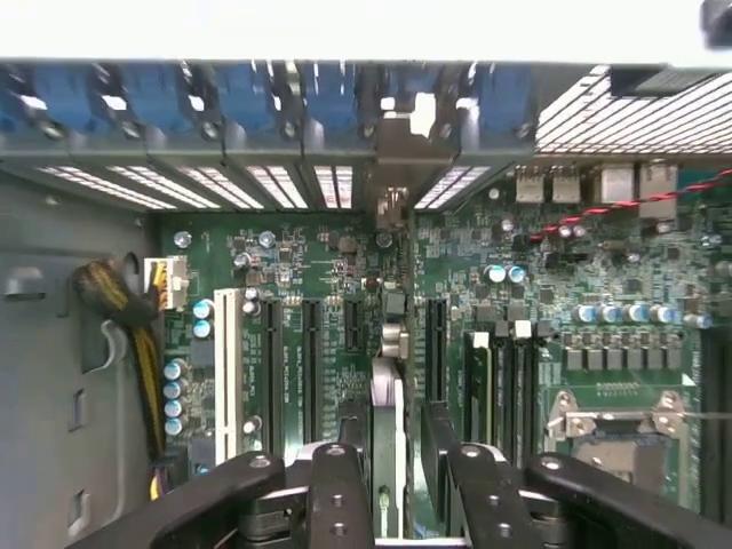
the spot at (661,178) to the spot at (285,34) dist (m) ... 0.195
motherboard position in the image ... (572,286)
farther item, the spot at (262,157) vs the spot at (475,407) ... spot at (475,407)
